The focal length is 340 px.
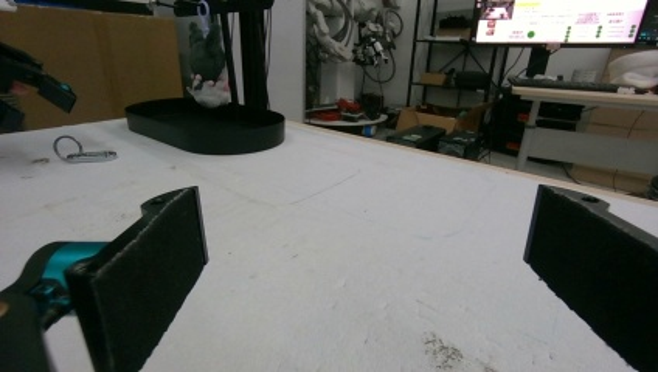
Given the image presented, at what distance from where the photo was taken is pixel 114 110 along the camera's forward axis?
5.557 ft

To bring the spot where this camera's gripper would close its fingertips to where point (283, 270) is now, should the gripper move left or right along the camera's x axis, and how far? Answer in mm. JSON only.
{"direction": "left", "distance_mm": 38}

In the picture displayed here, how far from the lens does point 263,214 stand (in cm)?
28.4

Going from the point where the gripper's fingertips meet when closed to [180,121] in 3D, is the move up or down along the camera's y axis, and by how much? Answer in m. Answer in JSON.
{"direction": "up", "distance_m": 0.117}

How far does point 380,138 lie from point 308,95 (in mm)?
742

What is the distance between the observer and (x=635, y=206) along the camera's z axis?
1.030ft

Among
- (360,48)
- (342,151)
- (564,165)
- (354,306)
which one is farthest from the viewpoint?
(360,48)

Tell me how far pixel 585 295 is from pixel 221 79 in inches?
21.78

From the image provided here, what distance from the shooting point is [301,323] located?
175 millimetres

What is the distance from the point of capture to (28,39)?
151.6 centimetres

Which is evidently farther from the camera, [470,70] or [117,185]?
[470,70]

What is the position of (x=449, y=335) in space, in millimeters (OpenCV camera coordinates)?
(61, 76, 170)

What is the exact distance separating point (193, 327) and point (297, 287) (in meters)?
0.060

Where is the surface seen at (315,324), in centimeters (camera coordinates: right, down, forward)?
(-0.7, 7.2, 17.4)

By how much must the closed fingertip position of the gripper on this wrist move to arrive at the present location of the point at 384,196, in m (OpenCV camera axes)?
(0.044, 0.004, 0.213)

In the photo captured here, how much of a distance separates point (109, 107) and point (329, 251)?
1867 millimetres

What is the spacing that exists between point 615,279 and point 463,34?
313.1 centimetres

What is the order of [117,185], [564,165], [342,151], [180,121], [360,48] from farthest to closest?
[360,48] > [564,165] > [180,121] > [342,151] > [117,185]

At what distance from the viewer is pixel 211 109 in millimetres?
622

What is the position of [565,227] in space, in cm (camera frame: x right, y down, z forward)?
(5.9, 1.0, 8.4)

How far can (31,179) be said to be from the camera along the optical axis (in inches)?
13.35

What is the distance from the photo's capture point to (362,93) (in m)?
3.485

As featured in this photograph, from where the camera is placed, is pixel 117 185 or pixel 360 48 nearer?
pixel 117 185

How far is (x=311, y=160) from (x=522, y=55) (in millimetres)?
2893

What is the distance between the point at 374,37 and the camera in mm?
2930

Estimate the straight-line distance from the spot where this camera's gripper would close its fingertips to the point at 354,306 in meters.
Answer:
0.097

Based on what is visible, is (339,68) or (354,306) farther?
(339,68)
